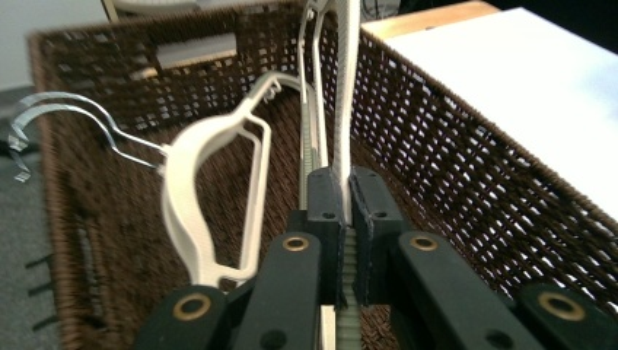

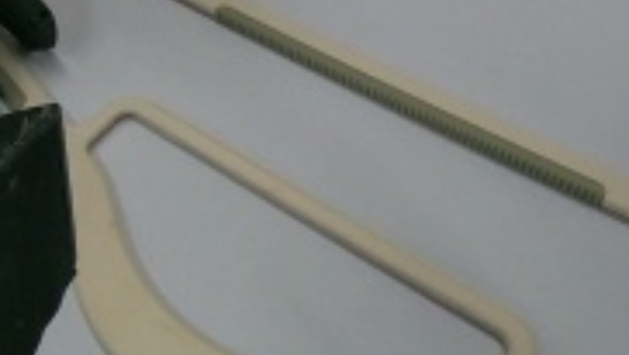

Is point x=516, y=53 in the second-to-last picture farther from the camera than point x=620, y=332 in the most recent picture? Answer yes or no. Yes
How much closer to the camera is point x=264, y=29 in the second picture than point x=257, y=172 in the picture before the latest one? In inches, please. 1.8 inches
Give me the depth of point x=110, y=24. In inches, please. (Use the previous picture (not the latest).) 10.3 inches
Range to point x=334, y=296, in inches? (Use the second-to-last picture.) 3.1 inches
